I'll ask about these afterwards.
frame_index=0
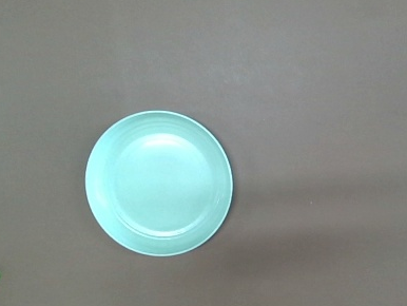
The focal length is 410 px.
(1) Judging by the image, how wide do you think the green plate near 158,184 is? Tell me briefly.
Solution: About 20.0 centimetres across.
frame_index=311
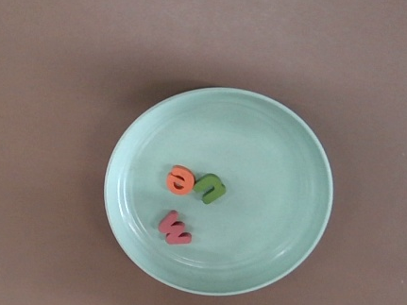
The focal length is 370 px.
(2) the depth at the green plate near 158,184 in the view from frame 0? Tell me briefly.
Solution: Around 56.9 centimetres.
